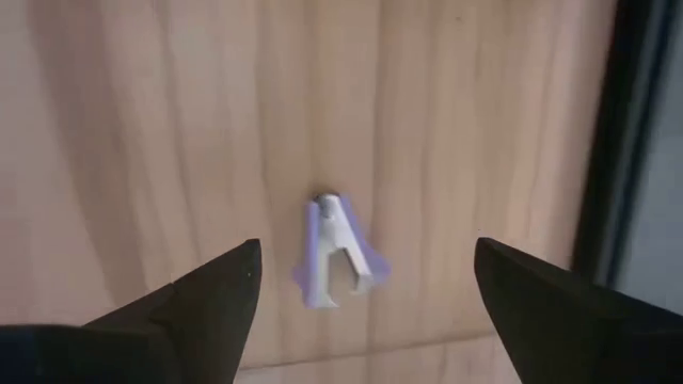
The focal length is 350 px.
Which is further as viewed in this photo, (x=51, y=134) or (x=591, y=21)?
(x=591, y=21)

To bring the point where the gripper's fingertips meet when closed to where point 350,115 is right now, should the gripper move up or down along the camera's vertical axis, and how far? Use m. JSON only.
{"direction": "up", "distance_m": 0.057}

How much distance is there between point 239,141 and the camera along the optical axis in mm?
164

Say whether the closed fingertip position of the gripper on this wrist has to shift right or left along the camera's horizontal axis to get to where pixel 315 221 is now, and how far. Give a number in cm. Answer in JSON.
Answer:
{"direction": "left", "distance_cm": 2.2}

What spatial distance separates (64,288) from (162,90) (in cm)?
10.7

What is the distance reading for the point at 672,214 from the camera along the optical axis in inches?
8.15

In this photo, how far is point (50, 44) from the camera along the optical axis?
141 mm

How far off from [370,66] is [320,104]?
0.099 ft

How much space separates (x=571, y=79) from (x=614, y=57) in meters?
0.024

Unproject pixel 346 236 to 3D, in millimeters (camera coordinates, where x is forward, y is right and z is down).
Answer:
(173, 4, 21)

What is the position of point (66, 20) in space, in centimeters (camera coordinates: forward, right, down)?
(14.0, -11.1, -7.1)

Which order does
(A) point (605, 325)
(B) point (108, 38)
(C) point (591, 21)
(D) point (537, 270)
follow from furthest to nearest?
(C) point (591, 21) → (B) point (108, 38) → (D) point (537, 270) → (A) point (605, 325)

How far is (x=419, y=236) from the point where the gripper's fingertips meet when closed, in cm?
9.2

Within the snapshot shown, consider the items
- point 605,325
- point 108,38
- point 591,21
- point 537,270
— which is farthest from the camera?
point 591,21

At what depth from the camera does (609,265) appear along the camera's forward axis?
0.677ft

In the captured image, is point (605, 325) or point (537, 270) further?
point (537, 270)

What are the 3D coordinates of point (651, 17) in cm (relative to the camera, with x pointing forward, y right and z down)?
(17.3, 15.7, -8.9)

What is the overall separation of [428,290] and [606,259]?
109 mm

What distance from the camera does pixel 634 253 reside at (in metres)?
0.207

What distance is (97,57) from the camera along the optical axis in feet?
0.475

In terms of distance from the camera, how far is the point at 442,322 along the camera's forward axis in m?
0.210

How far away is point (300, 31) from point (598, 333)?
0.152m

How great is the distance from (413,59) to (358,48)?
0.028 metres

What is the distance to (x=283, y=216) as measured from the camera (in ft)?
0.578

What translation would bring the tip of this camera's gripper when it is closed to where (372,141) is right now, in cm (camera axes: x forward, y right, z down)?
(6.7, 0.7, -4.5)

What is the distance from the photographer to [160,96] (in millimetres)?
153
